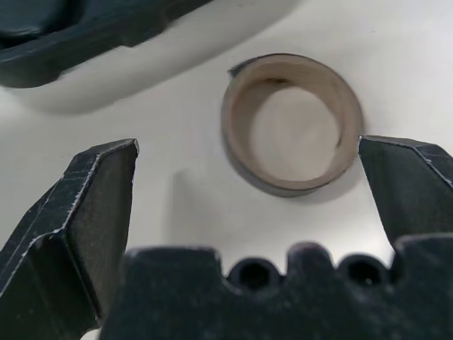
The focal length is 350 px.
Question: Edge to edge, how wide is the roll at (291, 123)? Measure in inches. Reply in plain English.
Answer: That'd be about 2.2 inches.

